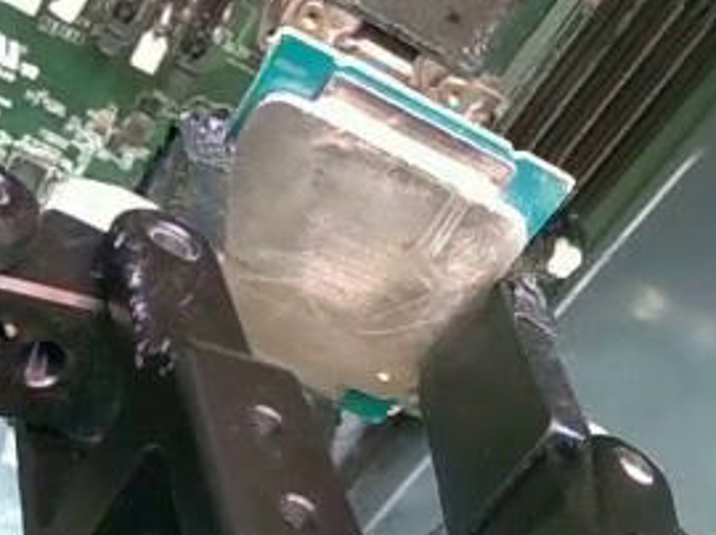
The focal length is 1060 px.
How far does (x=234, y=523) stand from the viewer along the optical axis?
0.073 metres

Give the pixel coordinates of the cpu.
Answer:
(375, 226)

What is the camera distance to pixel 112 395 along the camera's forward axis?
103mm

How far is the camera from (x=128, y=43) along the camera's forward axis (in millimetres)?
282

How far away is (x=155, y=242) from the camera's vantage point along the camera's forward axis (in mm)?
109

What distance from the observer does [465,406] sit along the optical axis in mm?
143

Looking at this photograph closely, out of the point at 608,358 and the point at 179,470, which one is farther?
the point at 608,358

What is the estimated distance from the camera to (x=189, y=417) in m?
0.083

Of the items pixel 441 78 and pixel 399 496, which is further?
pixel 399 496

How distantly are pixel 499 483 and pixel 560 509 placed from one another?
0.014 meters

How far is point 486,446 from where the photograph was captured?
13.4cm

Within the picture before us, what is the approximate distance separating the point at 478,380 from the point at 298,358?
29 mm

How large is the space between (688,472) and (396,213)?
14.5 centimetres

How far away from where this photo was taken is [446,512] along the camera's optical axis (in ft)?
0.443

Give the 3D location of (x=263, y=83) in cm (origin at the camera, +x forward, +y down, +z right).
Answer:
(13.5, -2.3, -1.2)

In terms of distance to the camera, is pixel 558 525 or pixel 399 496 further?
pixel 399 496

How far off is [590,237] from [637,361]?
0.052 m

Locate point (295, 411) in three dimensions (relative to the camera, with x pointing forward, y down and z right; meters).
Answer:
(0.090, 0.012, -0.005)
